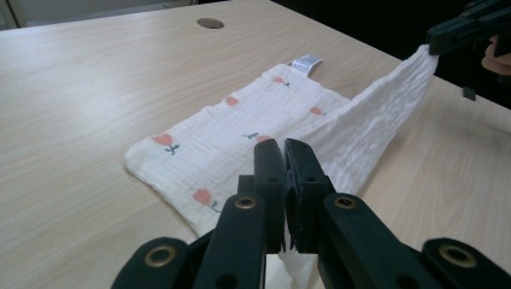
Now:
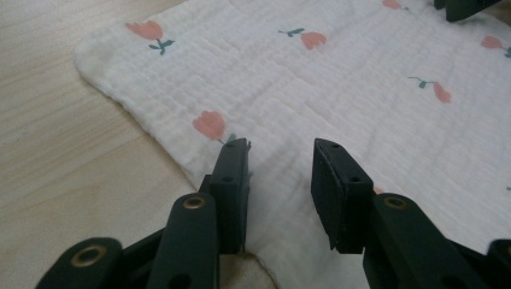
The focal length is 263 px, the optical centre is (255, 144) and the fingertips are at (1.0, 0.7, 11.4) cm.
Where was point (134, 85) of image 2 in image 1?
[159, 175]
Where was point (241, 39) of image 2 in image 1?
[220, 142]
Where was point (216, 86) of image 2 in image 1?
[205, 173]
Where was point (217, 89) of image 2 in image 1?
[206, 175]
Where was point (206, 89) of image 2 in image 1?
[199, 175]
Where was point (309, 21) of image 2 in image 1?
[261, 127]
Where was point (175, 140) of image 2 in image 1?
[183, 205]
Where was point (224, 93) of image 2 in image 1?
[210, 177]
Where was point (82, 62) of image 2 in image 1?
[129, 162]
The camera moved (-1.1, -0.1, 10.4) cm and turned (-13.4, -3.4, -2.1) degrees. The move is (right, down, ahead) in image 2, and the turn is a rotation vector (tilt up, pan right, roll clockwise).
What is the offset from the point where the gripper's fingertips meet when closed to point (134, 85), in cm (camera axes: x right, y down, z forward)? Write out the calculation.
Same point in image 1: (159, 175)
Lens distortion: small
Corrected for the turn = (159, 175) rotated by (13.4, 3.4, 2.1) degrees = (176, 110)
Shift in x = 176 - 134 = 42 px
Pixels from centre = 176 - 255 = -79 px
Depth = (focal length · move right - pixels from centre · move ahead) / shift = (263 · (-1.1) - (-79) · 10.4) / 42 = (-289.3 - (-821.6)) / 42 = 532.3 / 42 = 12.7 cm
Right of the camera = (x - centre x) · depth / focal length = (134 - 255) · 12.7 / 263 = -5.8 cm
Down from the camera = (y - centre y) · depth / focal length = (85 - 144) · 12.7 / 263 = -2.8 cm
Offset = (right, down, depth) - fingertips = (-5.8, -2.8, 12.7) - (1.0, 0.7, 11.4) = (-6.8, -3.5, 1.3) cm
Between the fingers? no
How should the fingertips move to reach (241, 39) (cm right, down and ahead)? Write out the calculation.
Same point in image 1: (220, 142)
Lens distortion: small
Corrected for the turn = (220, 142) rotated by (13.4, 3.4, 2.1) degrees = (236, 78)
Shift in y = 78 - 39 = 39 px
Pixels from centre = 78 - 144 = -66 px
Depth = (focal length · move down - pixels from centre · move ahead) / shift = (263 · (-0.1) - (-66) · 10.4) / 39 = (-26.3 - (-686.4)) / 39 = 660.1 / 39 = 16.9 cm
Right of the camera = (x - centre x) · depth / focal length = (241 - 255) · 16.9 / 263 = -0.9 cm
Down from the camera = (y - centre y) · depth / focal length = (39 - 144) · 16.9 / 263 = -6.7 cm
Offset = (right, down, depth) - fingertips = (-0.9, -6.7, 16.9) - (1.0, 0.7, 11.4) = (-1.9, -7.4, 5.5) cm
Between the fingers? no
